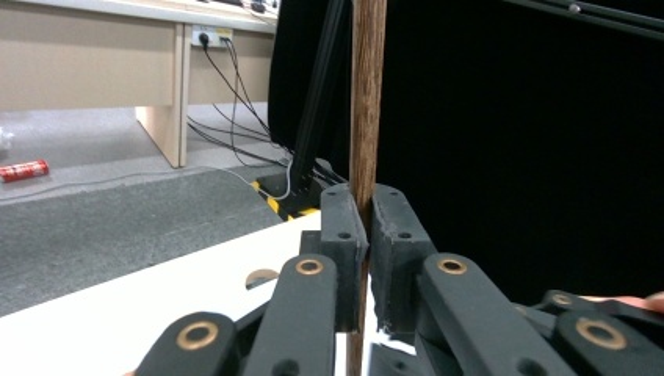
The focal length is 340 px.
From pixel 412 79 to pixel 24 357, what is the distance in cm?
119.1

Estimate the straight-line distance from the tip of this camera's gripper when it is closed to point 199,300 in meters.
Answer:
0.33

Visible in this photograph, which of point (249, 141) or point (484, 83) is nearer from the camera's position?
point (484, 83)

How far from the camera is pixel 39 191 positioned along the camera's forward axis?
1319 millimetres

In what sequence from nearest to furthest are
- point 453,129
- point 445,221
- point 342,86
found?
point 453,129 < point 445,221 < point 342,86

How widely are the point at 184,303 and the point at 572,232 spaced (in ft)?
3.44

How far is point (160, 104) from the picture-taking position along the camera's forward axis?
4.828 feet

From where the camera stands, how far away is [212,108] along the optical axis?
233.1 centimetres

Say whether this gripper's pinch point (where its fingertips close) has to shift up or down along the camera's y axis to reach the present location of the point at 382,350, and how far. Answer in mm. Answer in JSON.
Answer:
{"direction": "down", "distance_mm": 38}

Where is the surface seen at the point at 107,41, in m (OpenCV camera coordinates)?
(-0.796, -0.524, 1.197)

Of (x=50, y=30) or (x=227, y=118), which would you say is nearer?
(x=50, y=30)

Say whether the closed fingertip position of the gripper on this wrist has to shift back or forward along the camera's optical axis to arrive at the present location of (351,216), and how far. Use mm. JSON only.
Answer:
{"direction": "back", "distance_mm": 25}

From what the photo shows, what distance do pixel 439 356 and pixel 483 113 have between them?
1129 millimetres

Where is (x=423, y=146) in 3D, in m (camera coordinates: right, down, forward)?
(0.336, -0.153, 1.232)

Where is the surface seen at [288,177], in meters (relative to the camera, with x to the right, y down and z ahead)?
(-0.206, -0.053, 1.674)

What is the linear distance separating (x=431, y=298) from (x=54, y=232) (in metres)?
1.49

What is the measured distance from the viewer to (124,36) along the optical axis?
1220mm

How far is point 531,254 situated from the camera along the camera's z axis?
1.06 m

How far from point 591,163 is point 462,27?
0.54 m

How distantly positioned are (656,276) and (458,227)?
0.52m

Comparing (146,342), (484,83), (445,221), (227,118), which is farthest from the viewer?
(227,118)

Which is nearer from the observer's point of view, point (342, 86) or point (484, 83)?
point (484, 83)

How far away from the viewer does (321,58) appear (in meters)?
1.33

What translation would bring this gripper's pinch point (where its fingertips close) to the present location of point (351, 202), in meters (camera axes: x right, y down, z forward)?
(-0.004, -0.003, -0.017)

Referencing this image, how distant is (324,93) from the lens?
139.1 cm

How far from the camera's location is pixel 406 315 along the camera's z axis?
0.08 meters

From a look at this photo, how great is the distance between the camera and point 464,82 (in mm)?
1085
